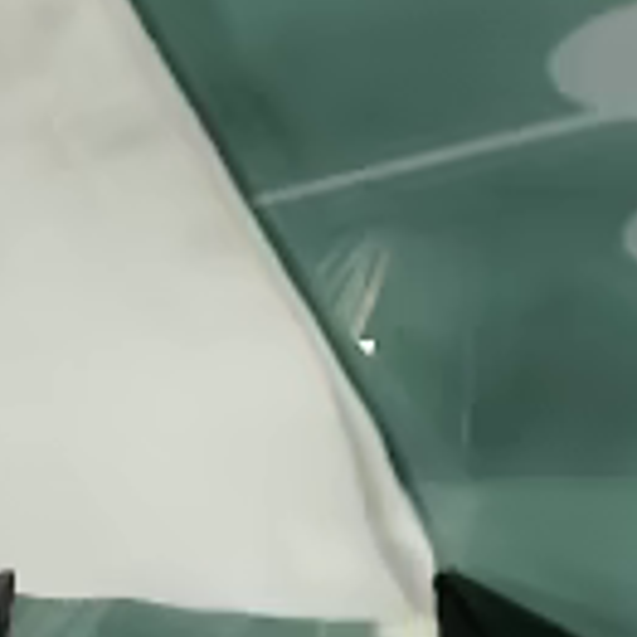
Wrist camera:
Say the depth of the spot at pixel (624, 255). Answer: 0.147 m.
Say the depth of the spot at pixel (566, 31). Answer: 0.132 m.
Say the depth of the spot at pixel (415, 109). Answer: 0.146 m.
Say the depth of the spot at pixel (581, 527). Answer: 0.182 m.
Say the depth of the spot at pixel (590, 65). Answer: 0.133 m.
Say the depth of the spot at pixel (435, 167). Answer: 0.150 m.
From the spot at pixel (581, 527), how far is the spot at pixel (478, 313)? Answer: 0.044 m.
